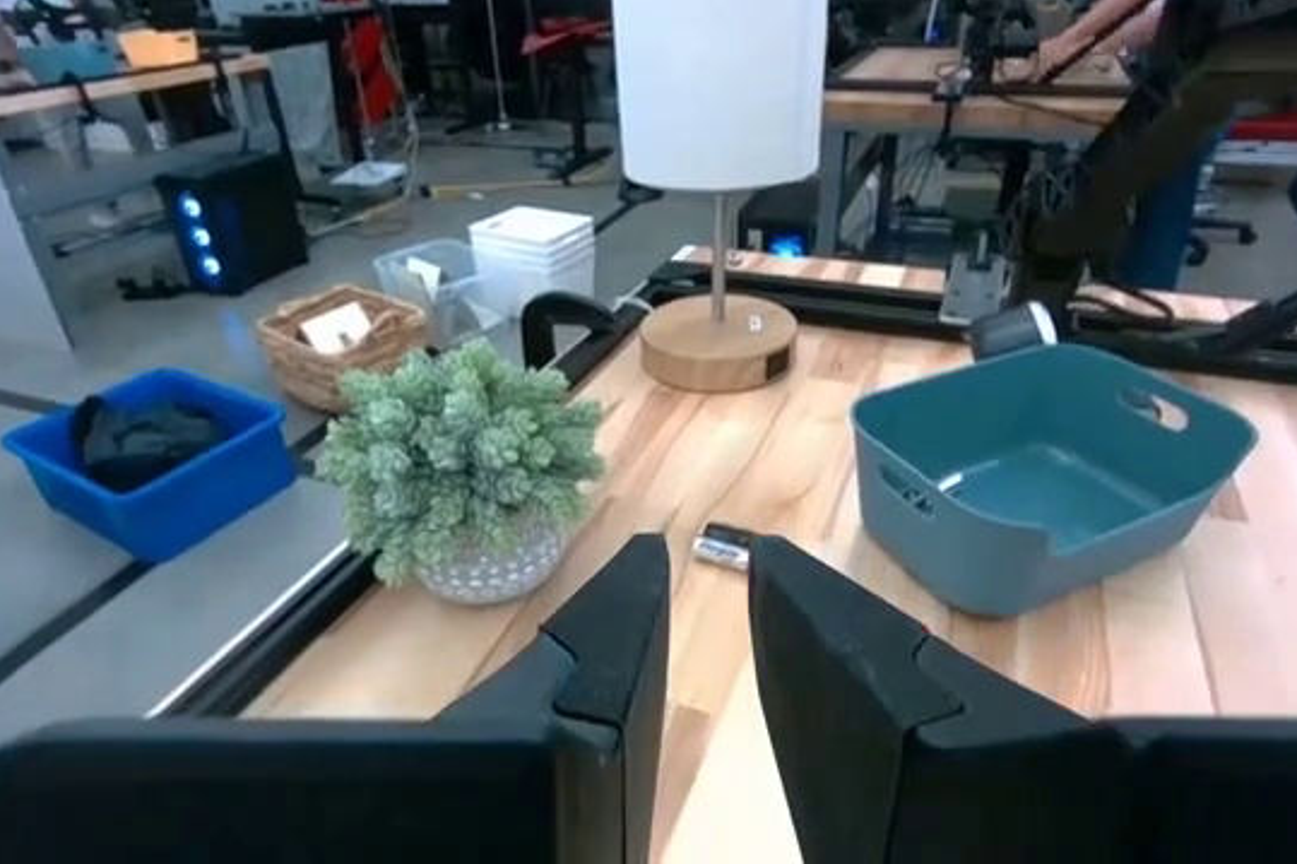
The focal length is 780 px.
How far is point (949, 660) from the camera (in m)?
0.07
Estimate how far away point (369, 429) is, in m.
0.40
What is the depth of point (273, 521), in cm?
197.9
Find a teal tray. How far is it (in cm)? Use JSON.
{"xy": [1047, 463], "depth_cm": 53.6}
